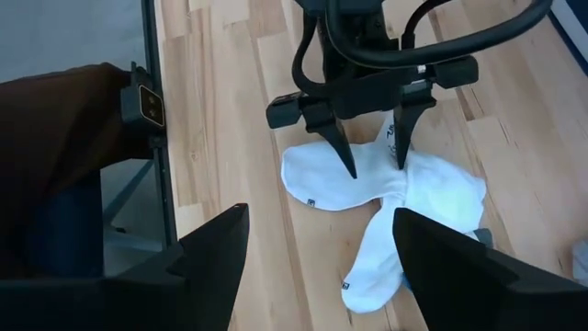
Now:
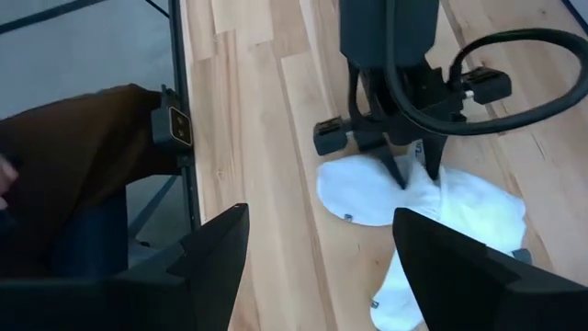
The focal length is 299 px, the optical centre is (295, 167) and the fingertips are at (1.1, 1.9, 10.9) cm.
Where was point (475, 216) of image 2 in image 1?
[439, 199]
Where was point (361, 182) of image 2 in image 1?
[329, 167]
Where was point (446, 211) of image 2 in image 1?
[412, 195]
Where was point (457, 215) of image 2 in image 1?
[422, 199]
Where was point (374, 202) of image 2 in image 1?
[339, 187]
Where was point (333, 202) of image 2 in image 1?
[298, 187]
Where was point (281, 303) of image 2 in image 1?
[255, 285]
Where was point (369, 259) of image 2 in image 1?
[341, 241]
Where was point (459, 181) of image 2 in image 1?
[427, 165]
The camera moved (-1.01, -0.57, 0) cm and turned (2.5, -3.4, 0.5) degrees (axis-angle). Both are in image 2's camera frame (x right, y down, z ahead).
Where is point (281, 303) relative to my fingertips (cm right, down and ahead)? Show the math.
Same point in image 1: (255, 285)
Lens distortion: small
With the camera's turn undone = (255, 285) rotated by (-2.5, 3.4, -0.5) degrees = (273, 300)
Shift in x = 273 - 281 = -8 px, too small to triangulate
Depth by eye ≈ 33.3 cm
Right of the camera = (x - centre x) · depth / focal length = (281 - 295) · 33.3 / 299 = -1.6 cm
Down from the camera = (y - centre y) · depth / focal length = (303 - 167) · 33.3 / 299 = 15.1 cm
From the fingertips = (right, down, depth) - fingertips = (-1.6, 15.1, 33.3) - (1.1, 1.9, 10.9) = (-2.7, 13.2, 22.4) cm
Between the fingers? no
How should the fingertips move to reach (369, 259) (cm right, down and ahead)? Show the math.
Same point in image 1: (341, 241)
Lens distortion: small
With the camera's turn undone = (341, 241) rotated by (-2.5, 3.4, -0.5) degrees = (361, 255)
Shift in x = 361 - 369 = -8 px, too small to triangulate
Depth by eye ≈ 32.7 cm
Right of the camera = (x - centre x) · depth / focal length = (369 - 295) · 32.7 / 299 = 8.1 cm
Down from the camera = (y - centre y) · depth / focal length = (259 - 167) · 32.7 / 299 = 10.1 cm
From the fingertips = (right, down, depth) - fingertips = (8.1, 10.1, 32.7) - (1.1, 1.9, 10.9) = (7.0, 8.2, 21.8) cm
Between the fingers? no
